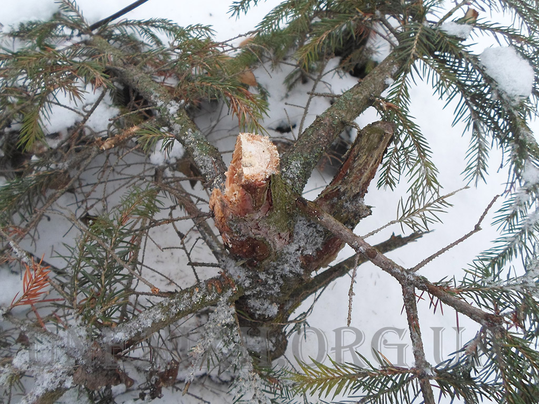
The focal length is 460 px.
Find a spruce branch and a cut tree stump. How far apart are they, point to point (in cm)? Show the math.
Spruce branch: pixel (393, 265), depth: about 41.8 cm
Cut tree stump: pixel (251, 201), depth: about 40.7 cm
Difference in the image plane: about 14.1 cm
Depth difference = 41.8 - 40.7 = 1.1 cm
Straight-line distance = sqrt(difference in the image plane^2 + depth difference^2) = sqrt(14.1^2 + 1.1^2) = 14.1 cm
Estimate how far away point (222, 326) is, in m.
0.479
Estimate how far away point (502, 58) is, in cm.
52.0
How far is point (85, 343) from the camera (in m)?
0.429
